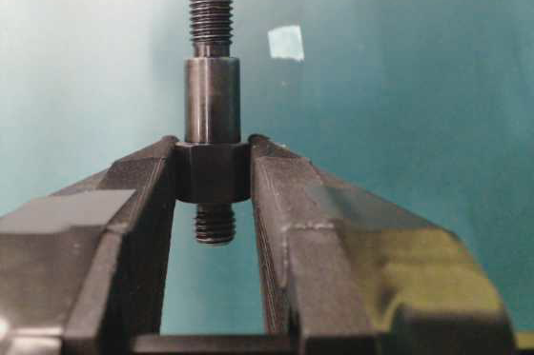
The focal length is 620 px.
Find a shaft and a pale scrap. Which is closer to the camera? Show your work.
Shaft: at (211, 102), depth ≈ 14.6 cm
Pale scrap: at (286, 42), depth ≈ 19.7 cm
Depths: 14.6 < 19.7
Answer: shaft
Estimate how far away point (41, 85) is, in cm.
20.1
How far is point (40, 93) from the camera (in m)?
0.201
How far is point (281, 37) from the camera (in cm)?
19.7
